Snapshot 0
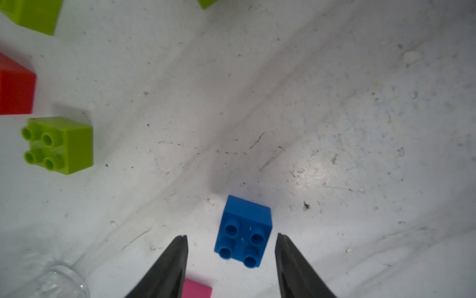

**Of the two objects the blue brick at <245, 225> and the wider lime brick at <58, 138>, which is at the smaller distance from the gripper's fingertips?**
the blue brick

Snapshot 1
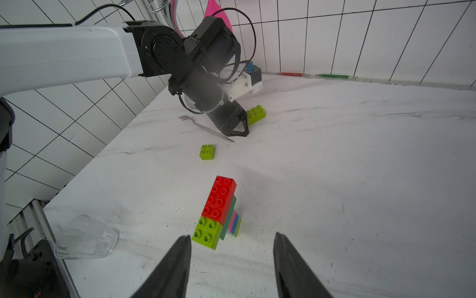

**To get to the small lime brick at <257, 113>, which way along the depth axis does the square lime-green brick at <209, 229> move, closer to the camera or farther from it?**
farther

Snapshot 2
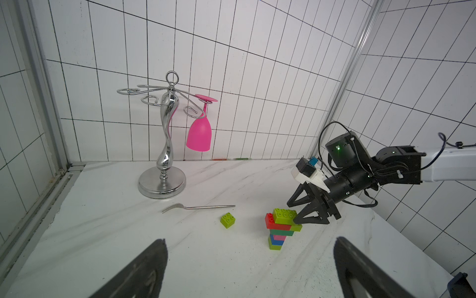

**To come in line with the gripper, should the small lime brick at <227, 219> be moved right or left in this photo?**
right

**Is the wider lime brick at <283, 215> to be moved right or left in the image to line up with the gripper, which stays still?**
left

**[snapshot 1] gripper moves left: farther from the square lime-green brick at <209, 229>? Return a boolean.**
false

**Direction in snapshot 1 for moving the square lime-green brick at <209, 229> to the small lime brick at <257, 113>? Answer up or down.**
up

